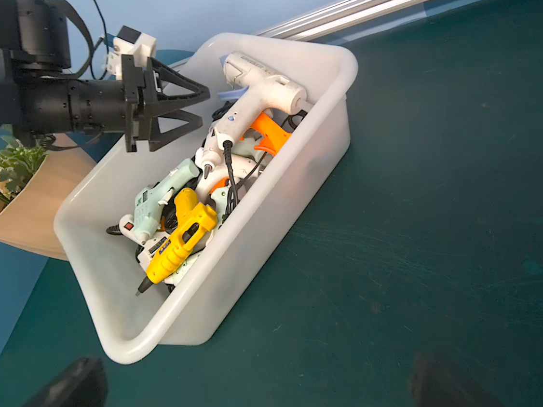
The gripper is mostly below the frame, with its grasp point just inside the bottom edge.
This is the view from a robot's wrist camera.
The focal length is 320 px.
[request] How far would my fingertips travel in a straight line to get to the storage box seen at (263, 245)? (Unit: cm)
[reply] The storage box seen at (263, 245) is 30.1 centimeters away.
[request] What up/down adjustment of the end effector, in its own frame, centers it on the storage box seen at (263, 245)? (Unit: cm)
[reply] The gripper's vertical error to the storage box seen at (263, 245), expressed in its own frame, is 14.1 centimeters down.
